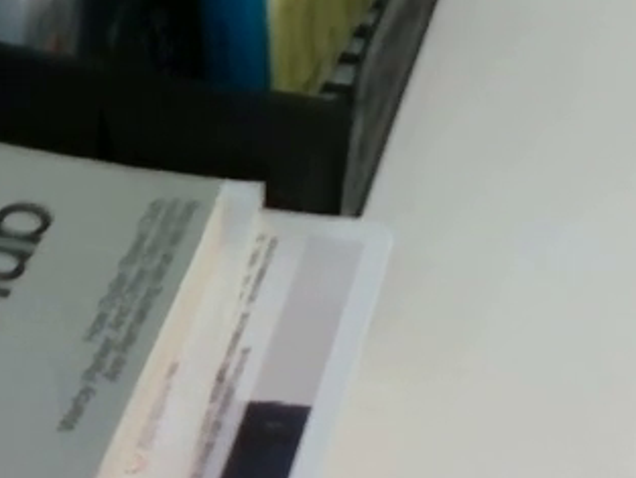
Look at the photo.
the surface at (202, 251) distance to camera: 35.3 centimeters
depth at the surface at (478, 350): 44.0 centimeters
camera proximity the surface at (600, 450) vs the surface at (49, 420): The surface at (49, 420)
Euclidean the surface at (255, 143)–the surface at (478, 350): 11.1 centimeters
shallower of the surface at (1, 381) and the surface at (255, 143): The surface at (1, 381)
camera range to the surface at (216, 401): 35.3 centimeters
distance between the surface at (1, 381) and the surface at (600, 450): 20.3 centimeters
